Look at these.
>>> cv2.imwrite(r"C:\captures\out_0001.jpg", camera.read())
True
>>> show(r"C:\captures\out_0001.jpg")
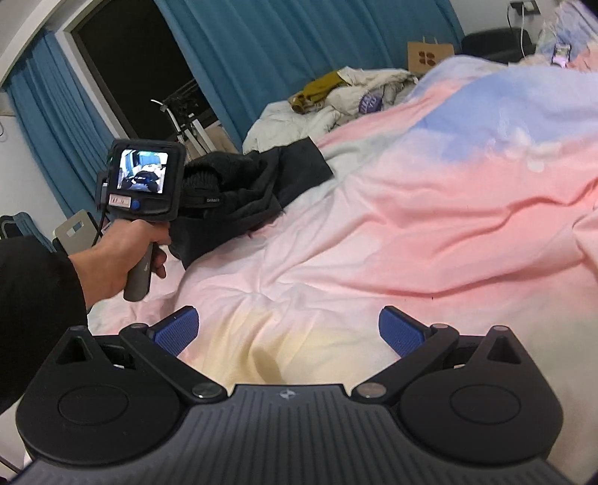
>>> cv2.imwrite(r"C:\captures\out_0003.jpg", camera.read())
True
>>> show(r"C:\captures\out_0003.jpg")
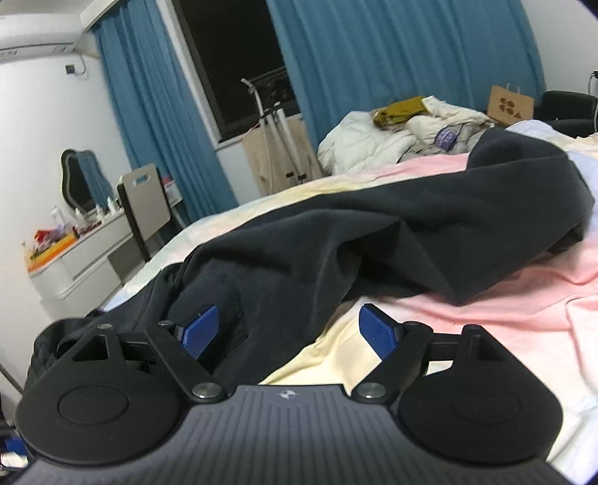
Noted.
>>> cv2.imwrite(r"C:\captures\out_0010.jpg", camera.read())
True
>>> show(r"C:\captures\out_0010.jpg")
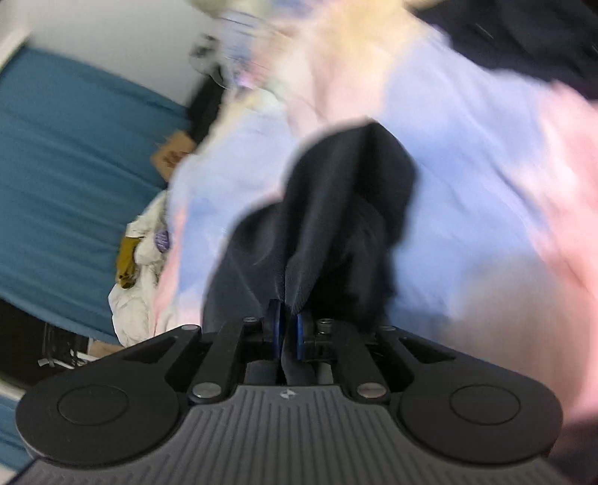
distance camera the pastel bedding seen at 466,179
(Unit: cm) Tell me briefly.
Depth: 19.1 cm.
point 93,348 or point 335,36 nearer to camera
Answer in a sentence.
Point 335,36 is nearer the lens.
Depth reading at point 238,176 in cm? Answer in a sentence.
I'd say 46.7 cm.
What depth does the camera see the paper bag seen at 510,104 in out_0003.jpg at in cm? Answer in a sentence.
The camera is 107.3 cm from the paper bag seen at 510,104 in out_0003.jpg.
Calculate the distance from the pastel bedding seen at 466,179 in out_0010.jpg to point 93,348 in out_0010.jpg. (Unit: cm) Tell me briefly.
197.6 cm
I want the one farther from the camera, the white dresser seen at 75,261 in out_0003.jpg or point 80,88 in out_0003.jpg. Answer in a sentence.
It would be point 80,88 in out_0003.jpg.
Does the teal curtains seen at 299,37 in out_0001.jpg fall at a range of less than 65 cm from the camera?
no
